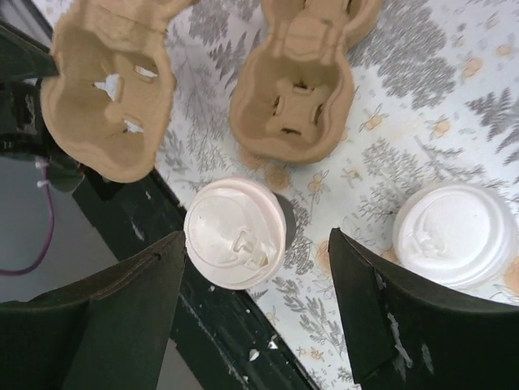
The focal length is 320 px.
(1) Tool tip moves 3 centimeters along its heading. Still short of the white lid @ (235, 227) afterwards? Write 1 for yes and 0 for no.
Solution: 1
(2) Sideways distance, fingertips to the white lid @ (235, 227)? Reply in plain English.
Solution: Close to 1.8 centimeters left.
